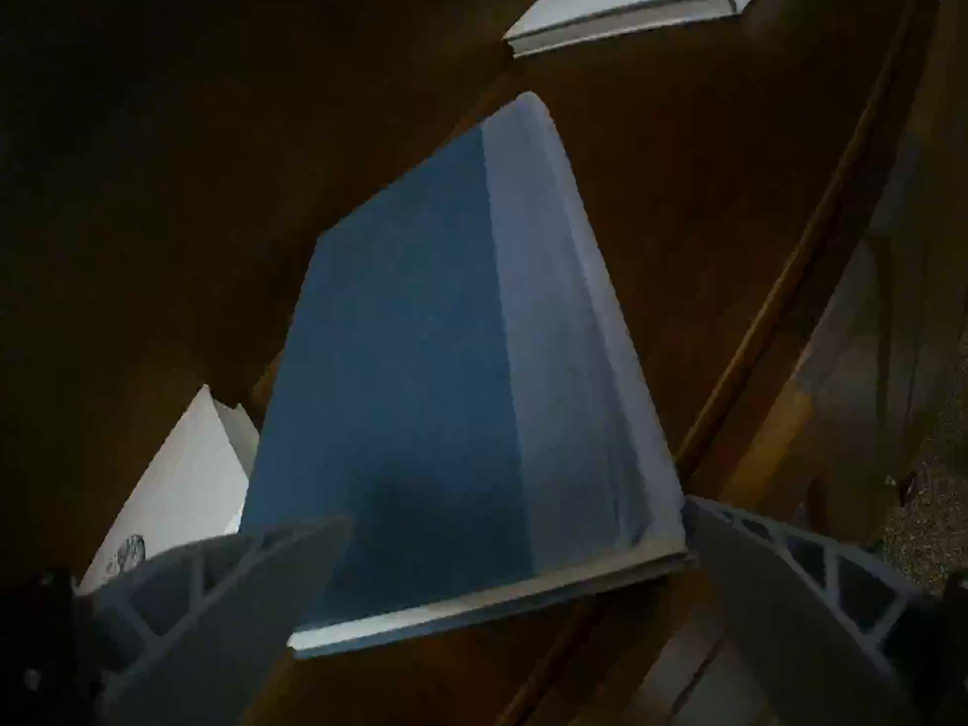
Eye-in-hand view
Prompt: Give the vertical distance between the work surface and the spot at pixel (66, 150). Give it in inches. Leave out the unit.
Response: 6.8

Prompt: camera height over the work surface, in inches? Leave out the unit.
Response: 5.3

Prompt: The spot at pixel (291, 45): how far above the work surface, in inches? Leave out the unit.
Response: 4.6

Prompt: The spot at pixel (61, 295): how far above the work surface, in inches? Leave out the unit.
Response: 5.0

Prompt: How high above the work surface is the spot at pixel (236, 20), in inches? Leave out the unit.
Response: 5.9

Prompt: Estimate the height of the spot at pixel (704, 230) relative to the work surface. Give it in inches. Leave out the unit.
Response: 0.0

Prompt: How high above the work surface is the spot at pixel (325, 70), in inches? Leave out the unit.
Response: 3.6

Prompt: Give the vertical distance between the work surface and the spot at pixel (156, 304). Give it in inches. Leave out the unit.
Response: 3.1

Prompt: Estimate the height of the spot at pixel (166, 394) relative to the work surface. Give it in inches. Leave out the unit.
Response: 1.7

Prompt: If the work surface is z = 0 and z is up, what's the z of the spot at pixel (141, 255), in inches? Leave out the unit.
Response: 4.1

